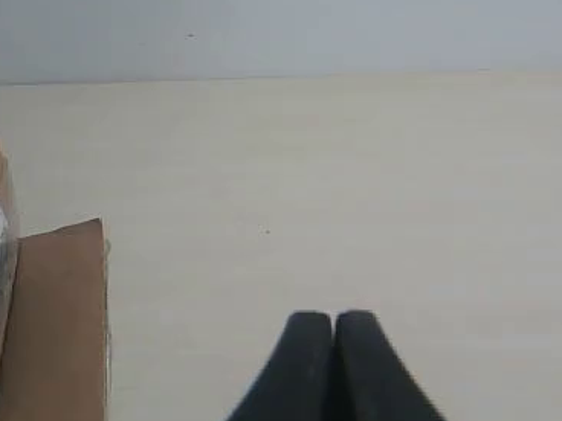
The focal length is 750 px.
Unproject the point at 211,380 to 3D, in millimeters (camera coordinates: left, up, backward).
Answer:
(34, -84, -384)

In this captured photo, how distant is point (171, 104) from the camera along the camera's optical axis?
658mm

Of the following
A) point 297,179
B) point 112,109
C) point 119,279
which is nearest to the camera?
point 119,279

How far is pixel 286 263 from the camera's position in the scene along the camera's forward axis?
459mm

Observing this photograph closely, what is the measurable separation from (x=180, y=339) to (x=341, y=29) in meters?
0.362

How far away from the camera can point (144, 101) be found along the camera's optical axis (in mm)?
667

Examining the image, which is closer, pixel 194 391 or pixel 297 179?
pixel 194 391

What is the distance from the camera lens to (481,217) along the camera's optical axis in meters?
0.490

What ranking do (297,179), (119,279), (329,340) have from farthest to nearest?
(297,179) > (119,279) > (329,340)

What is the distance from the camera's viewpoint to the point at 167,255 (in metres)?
0.473

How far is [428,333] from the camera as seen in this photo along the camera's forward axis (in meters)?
0.402

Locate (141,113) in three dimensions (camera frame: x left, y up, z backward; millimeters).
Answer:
(119, 83, -646)

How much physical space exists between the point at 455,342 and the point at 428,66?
0.358 m

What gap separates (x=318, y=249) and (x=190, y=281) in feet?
0.264

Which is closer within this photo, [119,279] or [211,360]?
[211,360]

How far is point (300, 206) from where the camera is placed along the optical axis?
511 millimetres

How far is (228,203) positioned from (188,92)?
0.194 metres

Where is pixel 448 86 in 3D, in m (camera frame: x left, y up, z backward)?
(-0.151, 0.112, -0.665)

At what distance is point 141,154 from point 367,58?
0.233 metres

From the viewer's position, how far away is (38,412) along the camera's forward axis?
0.371m

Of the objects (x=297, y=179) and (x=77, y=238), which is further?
(x=297, y=179)

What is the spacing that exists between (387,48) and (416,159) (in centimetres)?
16.4

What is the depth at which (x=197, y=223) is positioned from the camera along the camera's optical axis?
1.641 feet
